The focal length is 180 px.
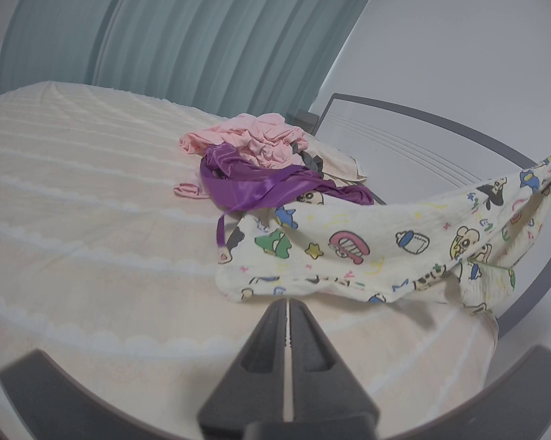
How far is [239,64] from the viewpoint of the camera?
1.010m

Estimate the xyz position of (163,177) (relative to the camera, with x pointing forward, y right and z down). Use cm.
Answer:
(26.1, -18.1, -6.5)

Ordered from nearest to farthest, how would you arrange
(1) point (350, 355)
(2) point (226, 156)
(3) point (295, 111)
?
1. (1) point (350, 355)
2. (2) point (226, 156)
3. (3) point (295, 111)

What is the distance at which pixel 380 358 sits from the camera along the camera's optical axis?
6.07 inches

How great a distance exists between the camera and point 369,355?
0.155m

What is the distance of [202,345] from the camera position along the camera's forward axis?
0.119 m

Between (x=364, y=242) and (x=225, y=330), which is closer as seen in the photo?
(x=225, y=330)

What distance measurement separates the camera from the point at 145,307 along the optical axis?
0.120m

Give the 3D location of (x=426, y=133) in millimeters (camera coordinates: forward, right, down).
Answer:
(524, 595, -336)

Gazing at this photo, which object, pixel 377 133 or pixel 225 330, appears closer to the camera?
pixel 225 330

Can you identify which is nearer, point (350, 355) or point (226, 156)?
point (350, 355)

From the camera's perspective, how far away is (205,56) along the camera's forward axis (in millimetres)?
909

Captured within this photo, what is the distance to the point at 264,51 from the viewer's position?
0.983m

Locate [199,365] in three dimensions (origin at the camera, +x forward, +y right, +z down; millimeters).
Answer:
(106, -56, 105)

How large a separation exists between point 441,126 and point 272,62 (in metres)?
1.240

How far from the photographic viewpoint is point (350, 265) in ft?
0.603

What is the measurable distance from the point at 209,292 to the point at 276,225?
108 mm

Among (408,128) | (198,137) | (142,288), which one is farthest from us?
(408,128)

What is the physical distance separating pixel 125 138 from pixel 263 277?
1.367ft

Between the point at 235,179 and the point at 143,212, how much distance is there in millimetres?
153

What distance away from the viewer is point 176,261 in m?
0.167

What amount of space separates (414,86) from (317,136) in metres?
0.706

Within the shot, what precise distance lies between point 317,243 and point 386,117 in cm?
87.2
